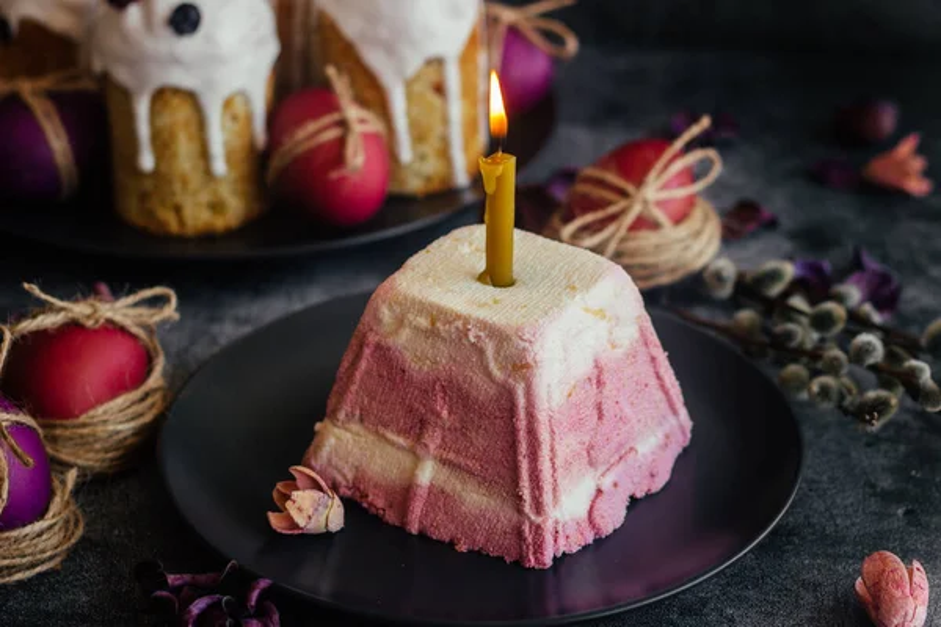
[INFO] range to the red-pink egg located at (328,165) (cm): 77.9
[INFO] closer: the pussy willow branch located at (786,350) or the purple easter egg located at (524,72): pussy willow branch
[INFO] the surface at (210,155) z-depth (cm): 78.4
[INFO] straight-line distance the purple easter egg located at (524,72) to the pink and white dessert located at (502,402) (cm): 31.0
